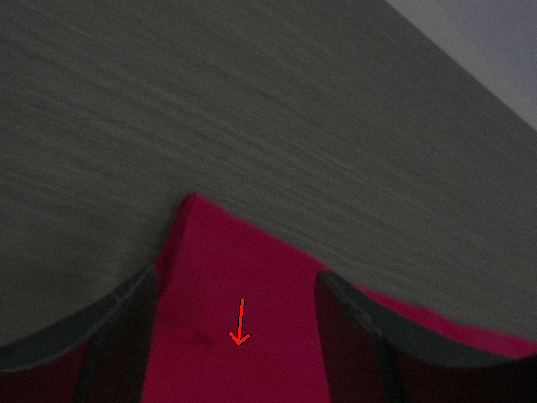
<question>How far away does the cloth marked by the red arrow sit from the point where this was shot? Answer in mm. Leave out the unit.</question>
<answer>243</answer>
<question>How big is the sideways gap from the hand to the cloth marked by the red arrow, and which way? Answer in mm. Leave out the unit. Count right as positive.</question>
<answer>-3</answer>
